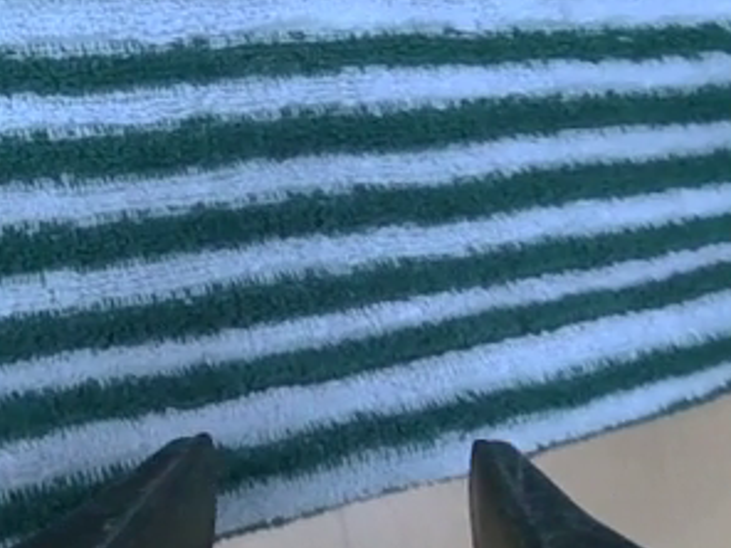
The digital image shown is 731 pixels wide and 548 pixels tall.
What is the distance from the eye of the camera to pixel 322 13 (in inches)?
8.02

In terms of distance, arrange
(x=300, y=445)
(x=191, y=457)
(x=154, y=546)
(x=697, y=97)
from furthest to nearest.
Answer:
(x=697, y=97) → (x=300, y=445) → (x=191, y=457) → (x=154, y=546)

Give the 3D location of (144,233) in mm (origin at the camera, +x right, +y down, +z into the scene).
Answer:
(-43, -8, 192)

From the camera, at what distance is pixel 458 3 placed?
217 mm

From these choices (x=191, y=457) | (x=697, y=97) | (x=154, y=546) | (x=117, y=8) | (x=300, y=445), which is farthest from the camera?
(x=697, y=97)

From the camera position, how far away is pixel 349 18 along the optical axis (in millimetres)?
206

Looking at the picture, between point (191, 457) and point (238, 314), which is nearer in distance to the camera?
point (191, 457)

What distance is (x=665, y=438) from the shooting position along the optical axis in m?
0.266

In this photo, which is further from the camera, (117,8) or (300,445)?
(300,445)

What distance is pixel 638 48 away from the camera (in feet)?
0.779

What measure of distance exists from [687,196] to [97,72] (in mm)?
148

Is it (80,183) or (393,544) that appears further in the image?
(393,544)

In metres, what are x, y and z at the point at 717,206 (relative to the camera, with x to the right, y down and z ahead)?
(0.092, -0.018, 0.253)

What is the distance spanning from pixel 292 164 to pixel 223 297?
0.031 m

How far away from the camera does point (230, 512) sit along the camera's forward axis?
8.19 inches

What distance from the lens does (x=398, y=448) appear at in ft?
0.737

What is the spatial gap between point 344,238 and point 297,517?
6.6cm

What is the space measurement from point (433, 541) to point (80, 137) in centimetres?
12.7

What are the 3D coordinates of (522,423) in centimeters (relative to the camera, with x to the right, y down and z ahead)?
(3.9, 3.7, 23.8)

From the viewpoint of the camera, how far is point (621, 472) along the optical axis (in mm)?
260

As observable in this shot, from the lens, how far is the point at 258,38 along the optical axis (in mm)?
198

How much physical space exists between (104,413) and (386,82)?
9.1 centimetres

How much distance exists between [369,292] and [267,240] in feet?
0.087
